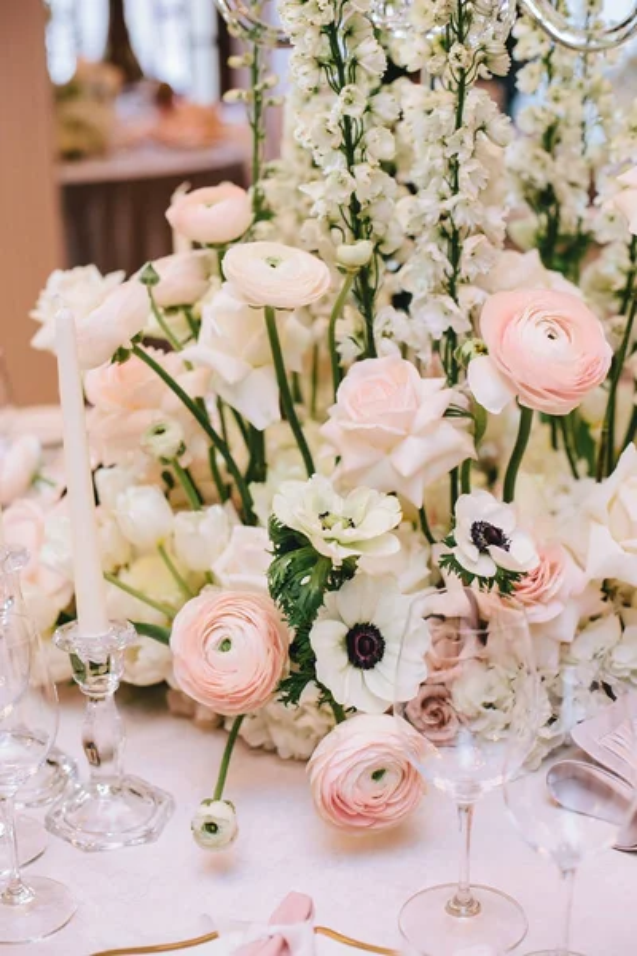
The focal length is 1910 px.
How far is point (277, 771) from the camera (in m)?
1.376
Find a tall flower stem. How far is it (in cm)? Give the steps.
Pixel: (206, 429)
Edges: (139, 346), (254, 523)
Size in pixels = √((254 - 139)² + (523 - 346)²) = 211 px
Physical size ≈ 15.7 cm
Depth = focal length · physical size / size in pixels = 1910 · 15.7 / 211 = 142.1 cm
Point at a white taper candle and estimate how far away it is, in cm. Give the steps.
Pixel: (78, 485)
Edges: (62, 309), (94, 634)
Size in pixels = √((94 - 62)² + (634 - 309)²) = 327 px
Physical size ≈ 21.6 cm
Depth = focal length · physical size / size in pixels = 1910 · 21.6 / 327 = 126.2 cm
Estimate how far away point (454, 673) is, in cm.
114.9
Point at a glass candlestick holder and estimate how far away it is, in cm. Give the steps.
Pixel: (104, 749)
Edges: (94, 636), (113, 848)
Size in pixels = √((113 - 94)² + (848 - 636)²) = 213 px
Physical size ≈ 14.5 cm
Depth = focal length · physical size / size in pixels = 1910 · 14.5 / 213 = 130.0 cm
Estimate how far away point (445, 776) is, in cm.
115.5
